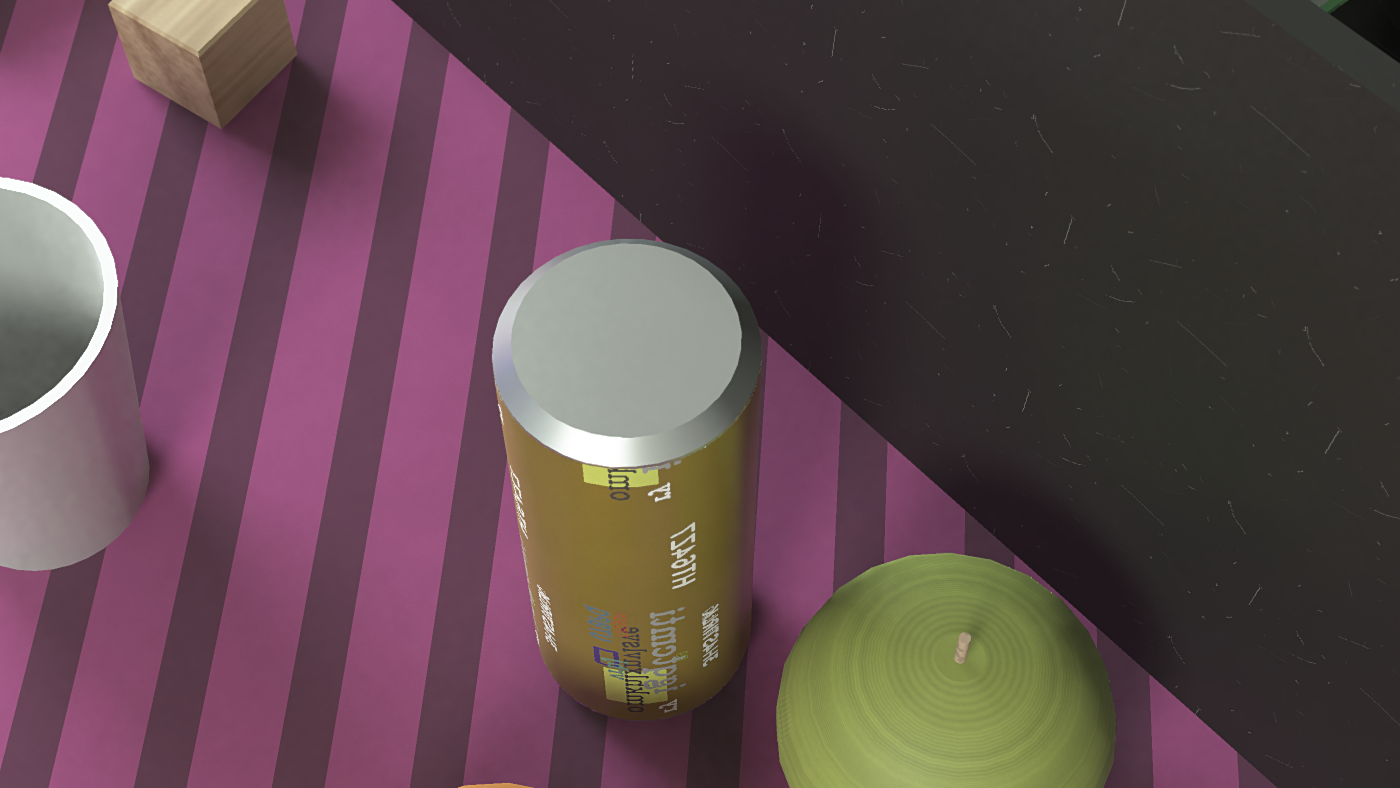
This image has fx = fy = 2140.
(1) Give me the depth of the cube seen at (205, 50). Measure in centimeters. Digits only.
Solution: 58.6
(2) is the surface at (974, 686) more distant from the lens than the surface at (1397, 347)
True or false?
Solution: True
(3) Which has more distance from the camera: the surface at (738, 573) or the can seen at (634, 470)?
Solution: surface at (738, 573)
